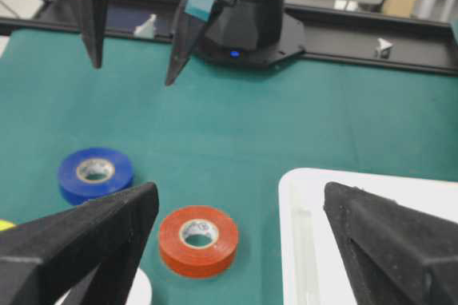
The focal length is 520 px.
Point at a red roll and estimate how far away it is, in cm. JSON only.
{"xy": [189, 260], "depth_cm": 44.6}
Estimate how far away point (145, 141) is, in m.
0.588
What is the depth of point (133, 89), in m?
0.666
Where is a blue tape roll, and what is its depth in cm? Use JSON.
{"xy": [93, 172], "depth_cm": 52.4}
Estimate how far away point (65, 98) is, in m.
0.632
